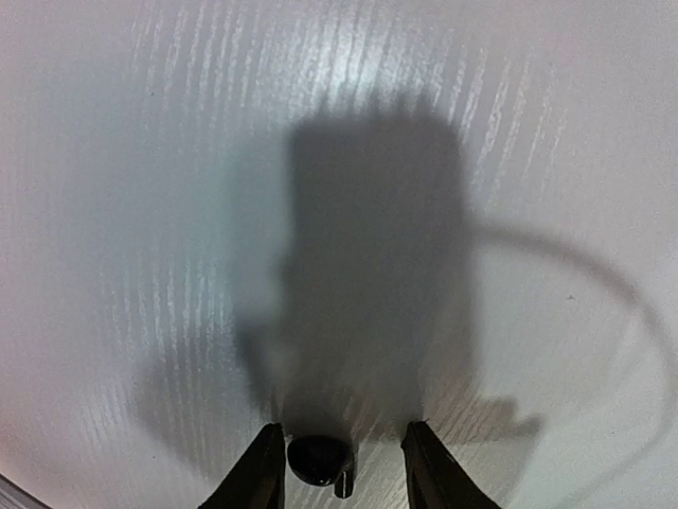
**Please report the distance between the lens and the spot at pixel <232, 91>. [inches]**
approximately 2.7 inches

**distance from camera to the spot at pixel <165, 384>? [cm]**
approximately 9.3 centimetres

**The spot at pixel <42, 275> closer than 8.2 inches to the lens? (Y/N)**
Y

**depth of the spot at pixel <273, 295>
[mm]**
approximately 82 millimetres

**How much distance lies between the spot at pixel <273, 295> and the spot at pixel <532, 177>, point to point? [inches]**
approximately 2.5 inches

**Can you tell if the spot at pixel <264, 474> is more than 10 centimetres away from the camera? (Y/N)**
N

